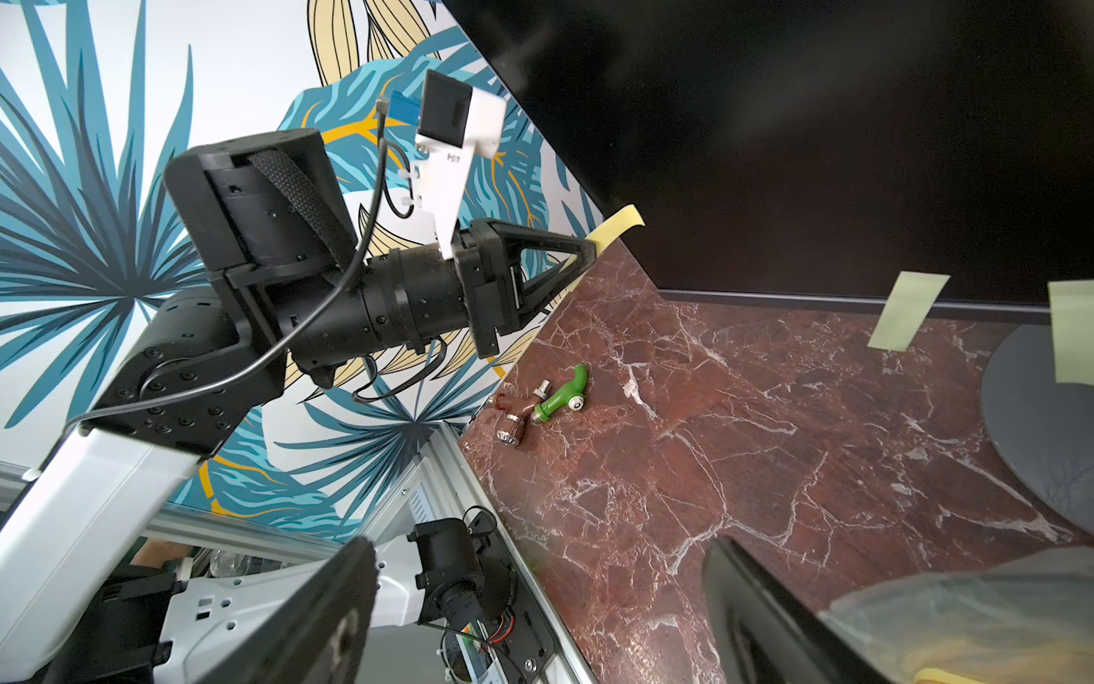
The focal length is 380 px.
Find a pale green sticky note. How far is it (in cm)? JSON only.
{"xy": [917, 288], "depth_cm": 21.5}
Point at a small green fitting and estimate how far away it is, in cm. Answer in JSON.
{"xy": [571, 393], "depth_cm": 56.1}
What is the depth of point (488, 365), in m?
0.744
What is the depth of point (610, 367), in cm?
56.6
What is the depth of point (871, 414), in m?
0.360
